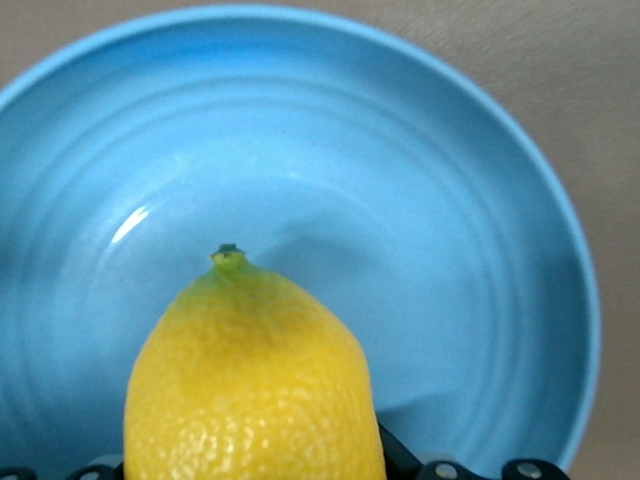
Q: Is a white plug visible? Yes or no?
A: No
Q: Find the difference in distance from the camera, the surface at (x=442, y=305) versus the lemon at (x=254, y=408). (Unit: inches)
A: About 2.3 inches further away.
